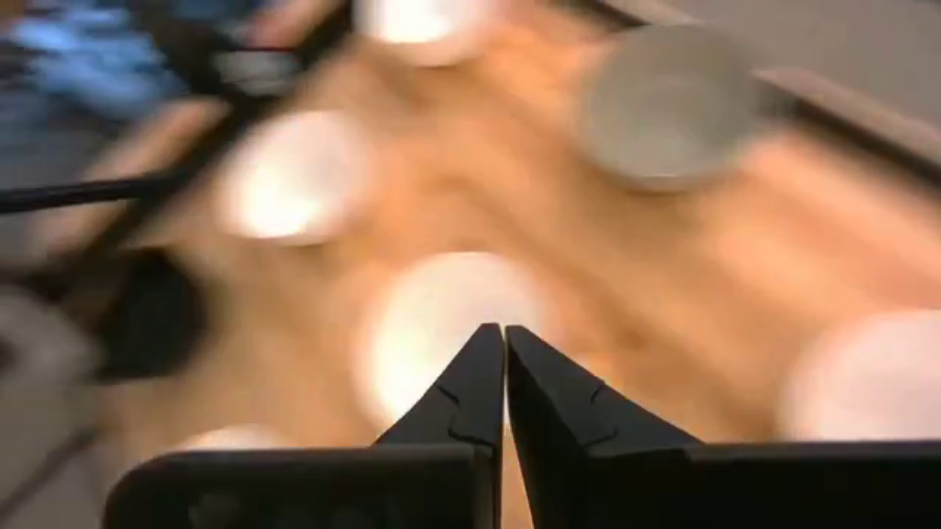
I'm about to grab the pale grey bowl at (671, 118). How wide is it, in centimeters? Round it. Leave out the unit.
15

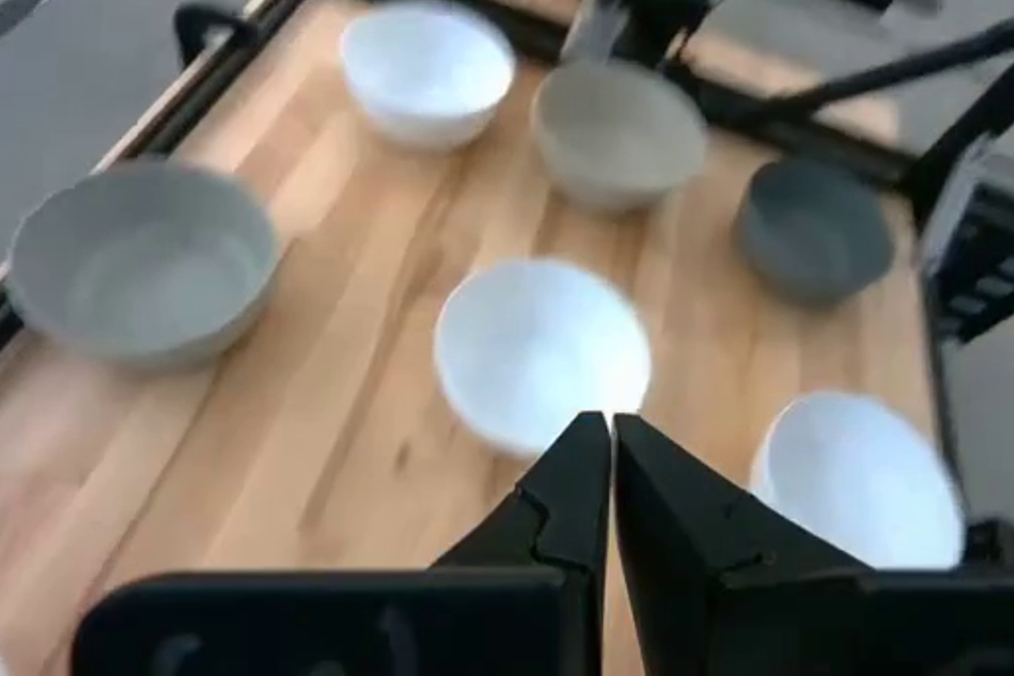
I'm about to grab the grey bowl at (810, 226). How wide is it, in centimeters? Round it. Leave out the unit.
16

